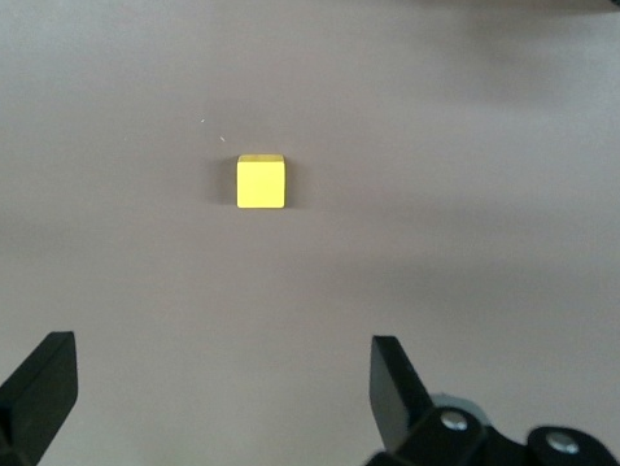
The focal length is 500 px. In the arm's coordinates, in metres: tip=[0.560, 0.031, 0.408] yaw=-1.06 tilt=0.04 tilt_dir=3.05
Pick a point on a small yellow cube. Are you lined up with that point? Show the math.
Small yellow cube: at (260, 170)
Where the gripper would land: (254, 173)
Offset right in the picture ≈ 0.005 m
Offset up in the picture ≈ 0.003 m
Picture right, in the arm's axes = (cos(yaw), sin(yaw)) = (cos(-1.06), sin(-1.06)) = (0.489, -0.872)
Picture up, in the arm's axes = (-sin(yaw), cos(yaw)) = (0.872, 0.489)
Move = offset right × picture right + offset up × picture up = 0.005 × (0.489, -0.872) + 0.003 × (0.872, 0.489) = (0.005, -0.003) m
Target = tip + move = (0.560, 0.031) + (0.005, -0.003) = (0.565, 0.028) m
Distance to move = √(0.005² + (-0.003)²) = 0.006 m
Lined up (within 0.02 m)? 0.006 < 0.02, so yes
